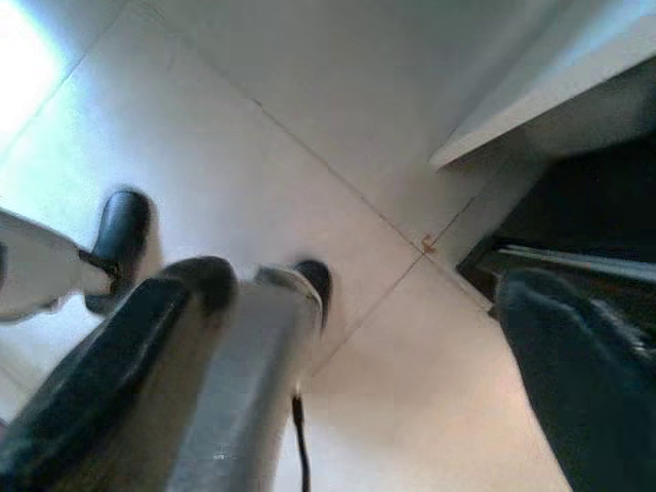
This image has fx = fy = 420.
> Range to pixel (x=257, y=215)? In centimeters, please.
60.8 centimeters
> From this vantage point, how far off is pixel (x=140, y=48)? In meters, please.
0.588 meters
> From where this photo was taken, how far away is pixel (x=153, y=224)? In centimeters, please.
61.6 centimeters
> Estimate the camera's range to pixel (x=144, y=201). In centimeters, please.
61.4 centimeters
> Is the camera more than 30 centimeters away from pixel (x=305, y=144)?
yep
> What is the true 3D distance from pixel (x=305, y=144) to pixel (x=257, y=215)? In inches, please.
4.9 inches
